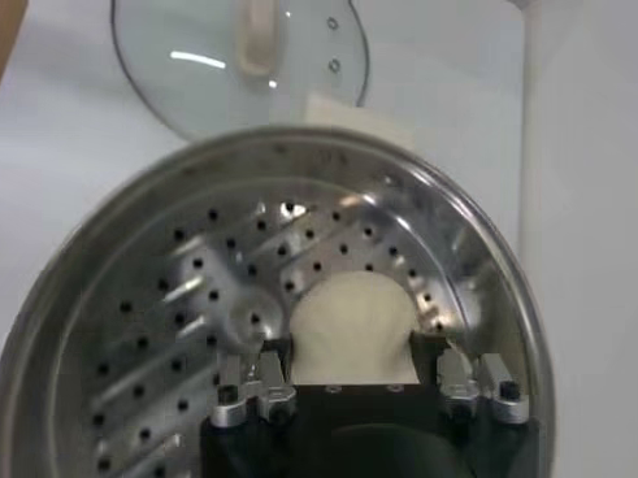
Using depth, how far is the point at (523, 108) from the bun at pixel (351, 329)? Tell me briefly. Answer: approx 52.4 cm
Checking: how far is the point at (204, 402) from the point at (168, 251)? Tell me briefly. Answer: It comes to 9.6 cm.
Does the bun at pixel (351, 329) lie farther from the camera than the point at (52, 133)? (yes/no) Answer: No.
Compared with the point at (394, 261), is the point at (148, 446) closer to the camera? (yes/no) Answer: Yes.
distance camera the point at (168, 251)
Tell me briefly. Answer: Roughly 27.3 cm from the viewpoint.
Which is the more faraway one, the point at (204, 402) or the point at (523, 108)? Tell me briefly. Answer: The point at (523, 108) is the farther one.
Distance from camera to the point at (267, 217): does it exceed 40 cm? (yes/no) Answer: No.
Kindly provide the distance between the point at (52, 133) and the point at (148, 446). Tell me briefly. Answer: 31.2 cm or so.
